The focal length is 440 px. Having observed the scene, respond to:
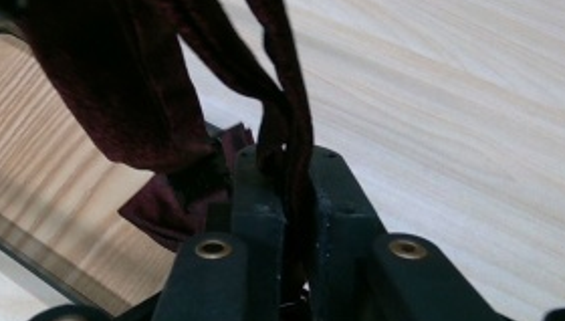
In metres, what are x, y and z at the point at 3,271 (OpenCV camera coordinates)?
(-0.139, 0.055, 0.207)

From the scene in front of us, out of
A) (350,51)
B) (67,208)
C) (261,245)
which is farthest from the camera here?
(350,51)

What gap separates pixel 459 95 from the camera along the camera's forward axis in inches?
10.02

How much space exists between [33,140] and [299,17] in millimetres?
172

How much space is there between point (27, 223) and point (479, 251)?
223mm

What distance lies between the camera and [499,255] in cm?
22.0

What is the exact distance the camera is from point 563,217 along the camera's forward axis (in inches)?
9.00

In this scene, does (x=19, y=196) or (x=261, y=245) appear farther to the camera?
(x=19, y=196)

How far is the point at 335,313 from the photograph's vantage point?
8.2 centimetres

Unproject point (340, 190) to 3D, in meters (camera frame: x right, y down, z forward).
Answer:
(0.011, 0.006, 0.087)

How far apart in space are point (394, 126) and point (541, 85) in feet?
0.292

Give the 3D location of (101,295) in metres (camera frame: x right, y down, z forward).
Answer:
(-0.084, 0.063, 0.198)

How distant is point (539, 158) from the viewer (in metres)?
0.241

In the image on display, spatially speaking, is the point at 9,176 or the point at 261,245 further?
the point at 9,176

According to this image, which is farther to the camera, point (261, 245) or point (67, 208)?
point (67, 208)

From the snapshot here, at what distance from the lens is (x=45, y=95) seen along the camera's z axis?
236mm

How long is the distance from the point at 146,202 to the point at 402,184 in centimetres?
13.0

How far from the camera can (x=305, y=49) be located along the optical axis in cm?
26.4

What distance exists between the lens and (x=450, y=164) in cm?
23.8

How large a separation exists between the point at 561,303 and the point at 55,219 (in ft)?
0.799

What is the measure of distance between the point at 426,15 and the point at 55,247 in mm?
249

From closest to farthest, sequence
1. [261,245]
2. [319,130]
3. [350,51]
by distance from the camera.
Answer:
1. [261,245]
2. [319,130]
3. [350,51]

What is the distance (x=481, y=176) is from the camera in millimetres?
236
